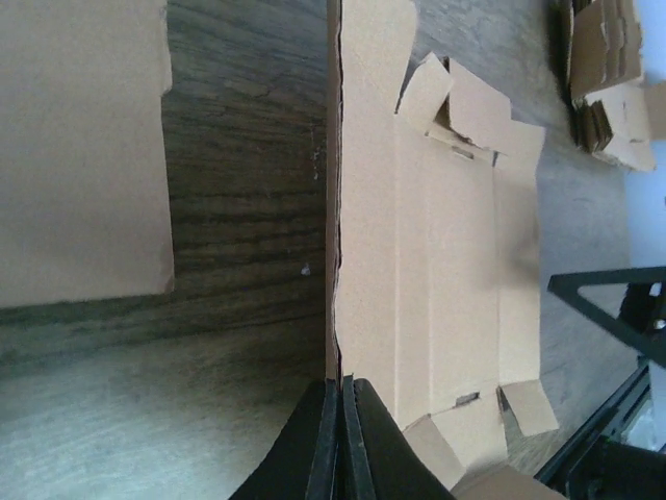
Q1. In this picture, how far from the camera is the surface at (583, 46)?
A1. The depth is 16.4 inches.

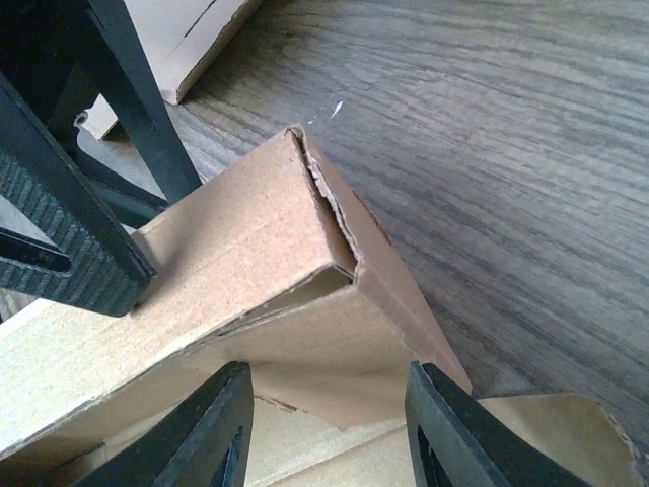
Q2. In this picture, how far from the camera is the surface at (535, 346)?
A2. The depth is 5.5 inches.

